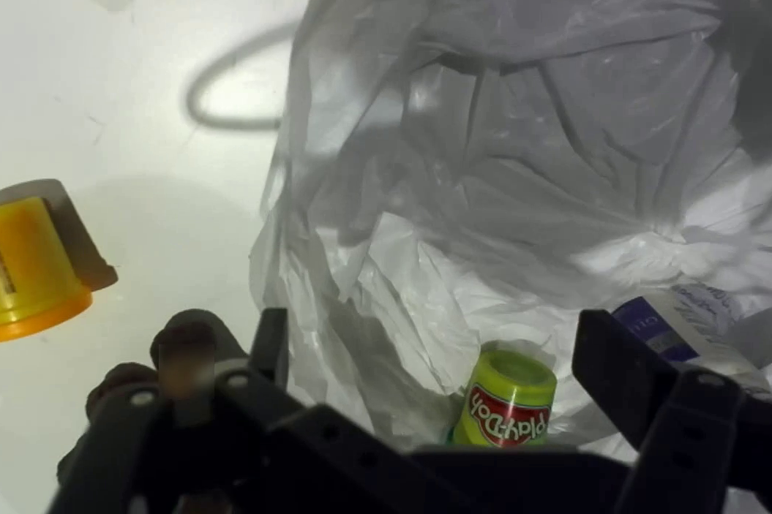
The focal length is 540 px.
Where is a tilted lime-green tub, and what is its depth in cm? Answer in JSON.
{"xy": [509, 400], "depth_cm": 25.7}
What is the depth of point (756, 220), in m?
0.248
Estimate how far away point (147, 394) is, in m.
0.107
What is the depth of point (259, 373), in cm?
11.9
